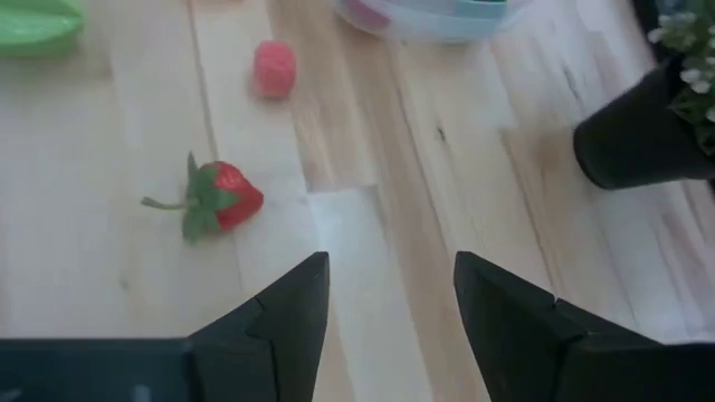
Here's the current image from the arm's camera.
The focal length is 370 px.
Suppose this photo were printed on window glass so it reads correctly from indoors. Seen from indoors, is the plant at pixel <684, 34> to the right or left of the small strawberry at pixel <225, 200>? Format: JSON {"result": "right"}
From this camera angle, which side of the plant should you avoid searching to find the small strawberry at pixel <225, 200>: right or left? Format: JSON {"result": "right"}
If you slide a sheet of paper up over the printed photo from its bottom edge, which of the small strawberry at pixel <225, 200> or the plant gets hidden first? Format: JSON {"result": "the small strawberry"}
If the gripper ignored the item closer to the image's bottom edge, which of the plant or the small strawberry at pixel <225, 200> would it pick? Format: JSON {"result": "the plant"}
